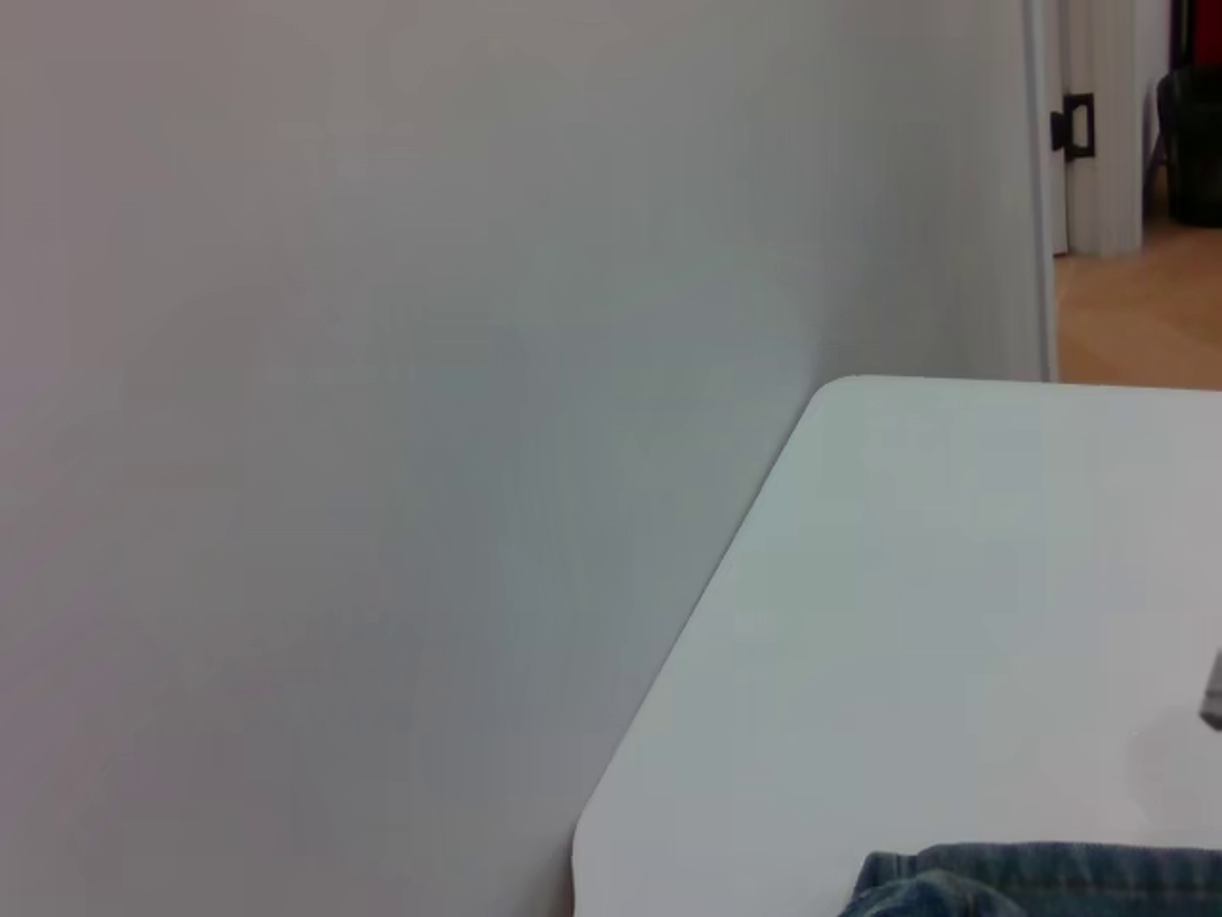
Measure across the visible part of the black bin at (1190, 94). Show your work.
True span ≈ 33.2 cm
Opposite edges: (1189, 67), (1189, 222)
Apparent span = 222 − 67 = 155 px
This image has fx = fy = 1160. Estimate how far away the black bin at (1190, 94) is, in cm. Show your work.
Distance = focal length × true span ÷ apparent span = 1160 × 33.2 ÷ 155 = 248.5 cm
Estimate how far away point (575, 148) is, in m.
0.519
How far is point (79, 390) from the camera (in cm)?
31.9
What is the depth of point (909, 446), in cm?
73.4
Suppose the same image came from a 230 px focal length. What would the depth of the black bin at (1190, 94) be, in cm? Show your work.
Distance = focal length × true span ÷ apparent span = 230 × 33.2 ÷ 155 = 49.3 cm
